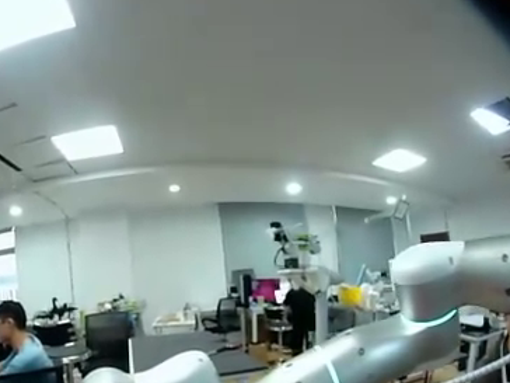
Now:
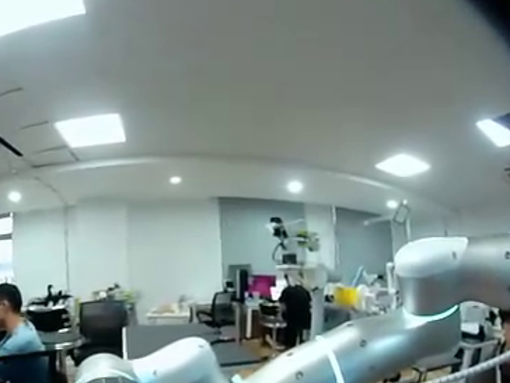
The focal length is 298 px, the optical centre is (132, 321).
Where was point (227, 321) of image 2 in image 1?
[233, 327]
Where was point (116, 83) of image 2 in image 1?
[111, 95]
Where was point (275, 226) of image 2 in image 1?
[275, 231]
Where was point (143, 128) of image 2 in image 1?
[140, 139]
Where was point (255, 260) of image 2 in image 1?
[258, 264]
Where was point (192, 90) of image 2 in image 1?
[186, 98]
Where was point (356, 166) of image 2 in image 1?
[353, 164]
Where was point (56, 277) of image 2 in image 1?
[61, 289]
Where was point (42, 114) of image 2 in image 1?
[39, 129]
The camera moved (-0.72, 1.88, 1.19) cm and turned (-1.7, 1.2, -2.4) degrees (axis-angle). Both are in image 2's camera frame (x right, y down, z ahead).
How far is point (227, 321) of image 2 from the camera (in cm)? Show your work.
Match in image 1: (233, 327)
Lens distortion: small
Without the rotation = (233, 327) rotated by (1.7, -1.2, 2.4) degrees = (226, 322)
Parallax in x = 226 - 227 = -1 px, too small to triangulate
Estimated depth: about 458.4 cm
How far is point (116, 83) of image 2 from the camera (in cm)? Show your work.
Match in image 1: (111, 95)
Lens distortion: too large to triangulate
Estimated depth: about 165.1 cm
